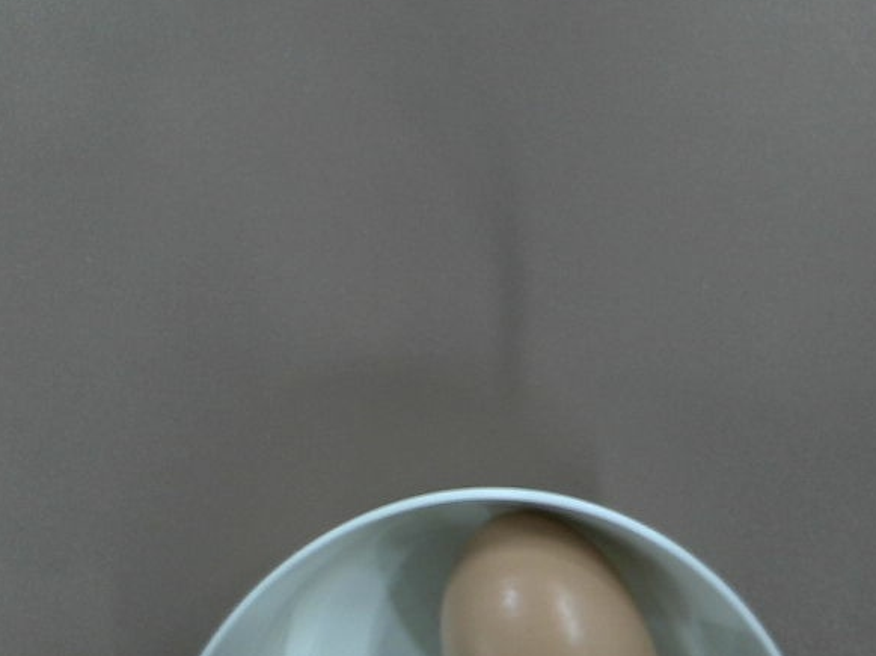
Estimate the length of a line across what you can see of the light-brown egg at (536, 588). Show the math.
Real size: about 3.6 cm
Edges: (447, 588), (623, 588)
Size in pixels = 623 - 447 = 176 px
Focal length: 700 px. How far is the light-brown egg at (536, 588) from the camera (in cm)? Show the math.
Depth = focal length * real size / size in pixels = 700 * 3.6 / 176 = 14.3 cm
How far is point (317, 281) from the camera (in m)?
0.17
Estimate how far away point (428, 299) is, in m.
0.17
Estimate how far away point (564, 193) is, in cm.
17.6
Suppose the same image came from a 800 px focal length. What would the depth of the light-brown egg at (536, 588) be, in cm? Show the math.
Depth = focal length * real size / size in pixels = 800 * 3.6 / 176 = 16.4 cm
